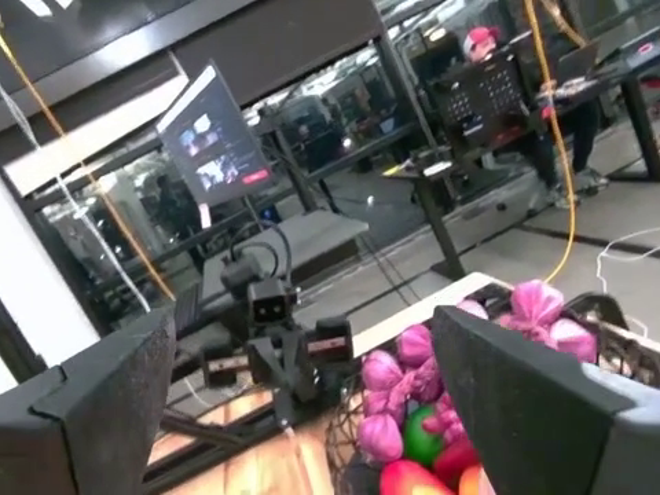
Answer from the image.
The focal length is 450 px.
Q: find the forward offset of the basket near (630, 349) from the fingertips along the gripper's pointing direction
Use m.
A: 0.250 m.
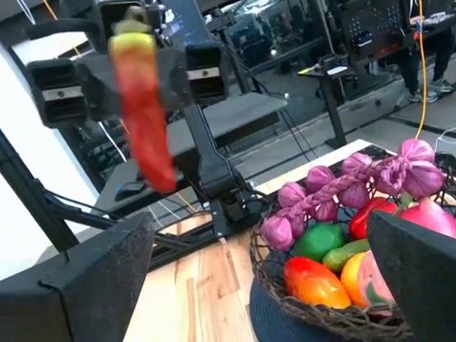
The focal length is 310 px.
Q: find the forward offset of the red-orange mango near (314, 279) from the fingertips along the gripper's pointing direction
Use m.
A: 0.219 m.
